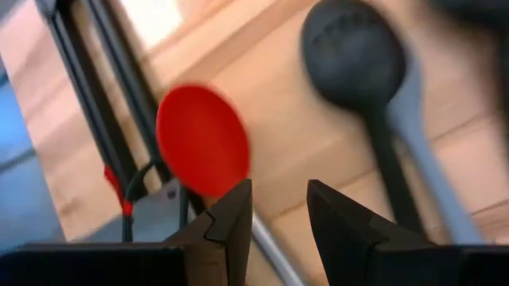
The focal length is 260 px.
From the camera's viewpoint, should the black spoon located at 355,55 be moved right or left to close the sideways gap to the red spatula located at 202,139?
Answer: Left.
To switch this shot from landscape to portrait, suppose you rotate it a quarter turn to the left, counterclockwise. Would the red spatula located at 202,139 then sit below or above the grey spoon located at 413,103?
Answer: Below.
Was the camera aimed too far left to have the grey spoon located at 413,103 centred?
Answer: Yes.
Scanning this image left to right, as in English, would you reach the black spoon located at 355,55 after or before the centre?
Answer: After.
